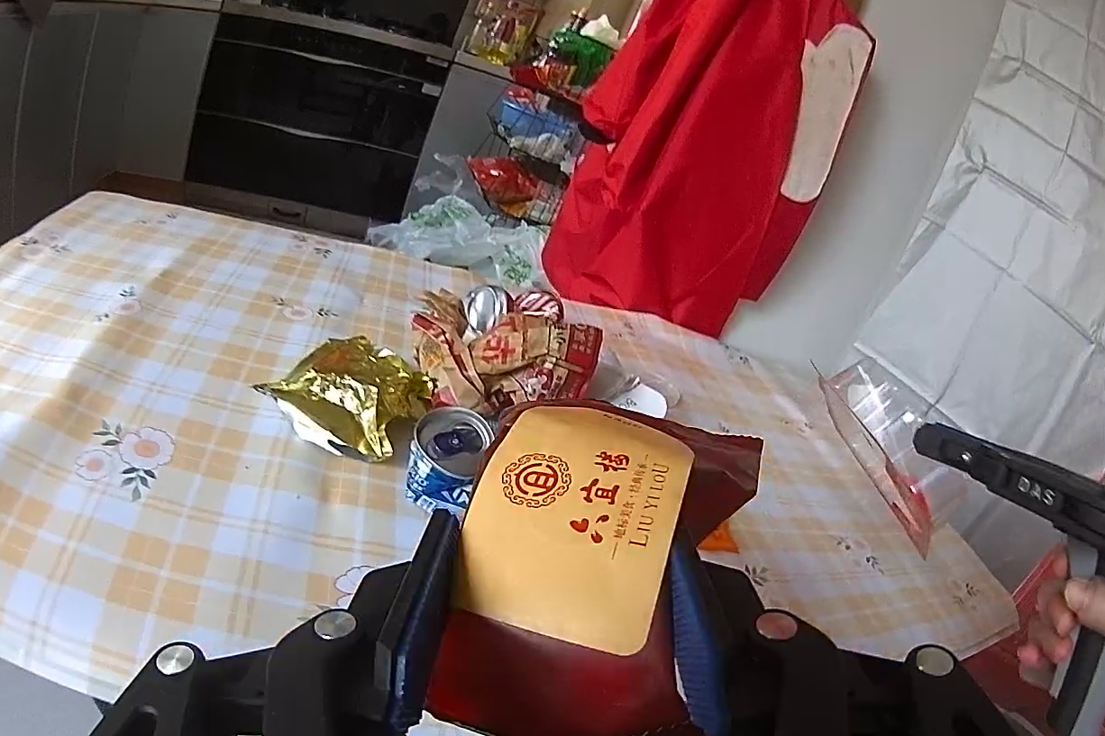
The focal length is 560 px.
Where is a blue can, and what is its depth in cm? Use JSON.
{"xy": [453, 439], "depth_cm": 35.6}
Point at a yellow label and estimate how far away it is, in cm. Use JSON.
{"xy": [573, 512], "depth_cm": 11.2}
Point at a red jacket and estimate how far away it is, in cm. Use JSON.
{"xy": [679, 223], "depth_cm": 74.3}
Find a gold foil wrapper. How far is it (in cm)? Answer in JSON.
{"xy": [348, 390], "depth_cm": 37.8}
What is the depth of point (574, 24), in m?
1.31
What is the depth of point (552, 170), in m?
1.49
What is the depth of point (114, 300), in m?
0.38
